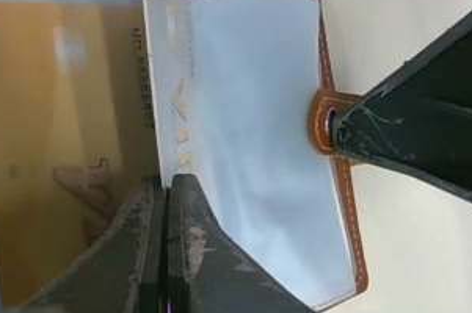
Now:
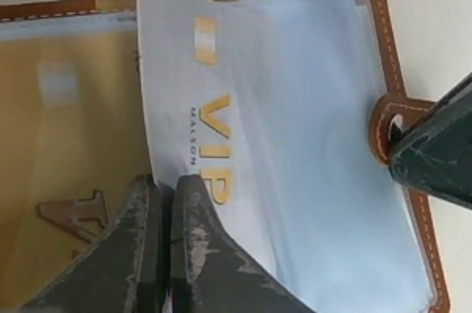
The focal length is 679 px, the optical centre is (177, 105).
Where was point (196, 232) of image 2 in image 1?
on the gripper
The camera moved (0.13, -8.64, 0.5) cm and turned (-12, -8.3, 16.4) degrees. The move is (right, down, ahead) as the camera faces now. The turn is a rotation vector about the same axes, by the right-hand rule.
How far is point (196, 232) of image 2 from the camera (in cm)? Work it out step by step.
In image 1: it moves with the camera, so can't triangulate
Depth ~ 10.6 cm
